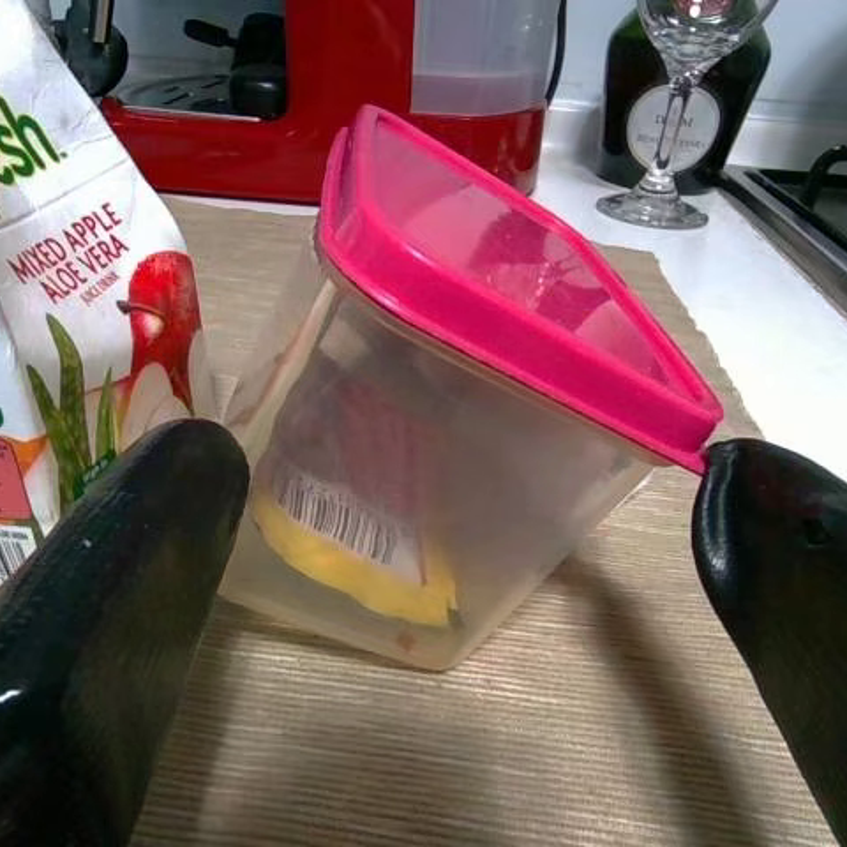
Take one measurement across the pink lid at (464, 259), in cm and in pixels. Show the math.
Physical size ≈ 6.4 cm
Opposite edges: (326, 171), (717, 421)
Size in the image = sqrt((717 - 326)^2 + (421 - 171)^2) = 464 px
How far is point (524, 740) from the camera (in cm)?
11.3
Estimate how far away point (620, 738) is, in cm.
11.4
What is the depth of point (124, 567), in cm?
6.5
